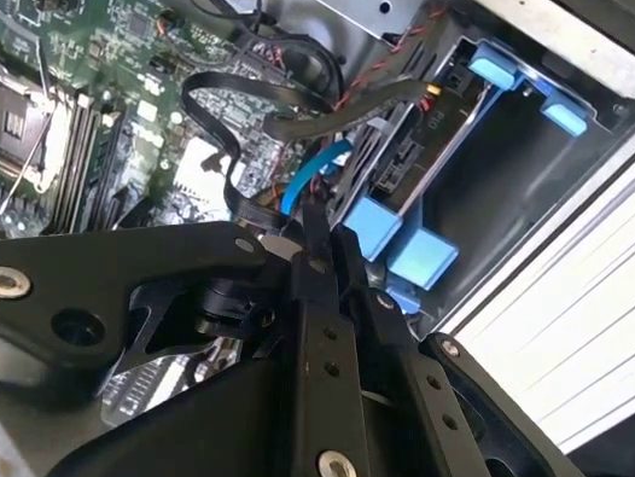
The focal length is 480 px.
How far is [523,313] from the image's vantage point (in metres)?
0.405

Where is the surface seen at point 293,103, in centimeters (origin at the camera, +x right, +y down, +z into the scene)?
(-1.6, -9.1, 32.5)

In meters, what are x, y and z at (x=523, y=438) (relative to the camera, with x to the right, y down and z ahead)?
(0.041, 0.040, 0.095)

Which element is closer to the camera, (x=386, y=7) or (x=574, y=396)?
(x=386, y=7)

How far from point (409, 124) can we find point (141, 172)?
10.06 inches

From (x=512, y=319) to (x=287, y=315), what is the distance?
0.360m

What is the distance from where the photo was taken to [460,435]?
81mm

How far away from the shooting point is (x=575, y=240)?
1.190 feet

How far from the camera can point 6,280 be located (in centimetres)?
6.9

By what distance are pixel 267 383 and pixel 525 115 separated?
0.236 meters

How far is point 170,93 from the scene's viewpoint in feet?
1.121

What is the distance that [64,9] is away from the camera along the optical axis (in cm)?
32.2

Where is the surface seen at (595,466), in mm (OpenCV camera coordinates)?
(335, 275, 567)

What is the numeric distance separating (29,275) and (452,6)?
16.3 cm

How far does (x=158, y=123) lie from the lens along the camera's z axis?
0.355 m

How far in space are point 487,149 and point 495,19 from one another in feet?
0.441

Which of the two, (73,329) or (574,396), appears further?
(574,396)

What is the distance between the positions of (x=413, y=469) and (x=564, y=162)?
16.7cm

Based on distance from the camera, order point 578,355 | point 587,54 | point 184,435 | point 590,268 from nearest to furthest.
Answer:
point 184,435, point 587,54, point 590,268, point 578,355

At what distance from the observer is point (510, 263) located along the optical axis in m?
0.199

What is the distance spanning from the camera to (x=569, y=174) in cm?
19.2

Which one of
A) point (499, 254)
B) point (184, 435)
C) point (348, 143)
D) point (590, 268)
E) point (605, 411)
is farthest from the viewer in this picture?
point (605, 411)

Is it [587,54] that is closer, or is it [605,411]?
[587,54]
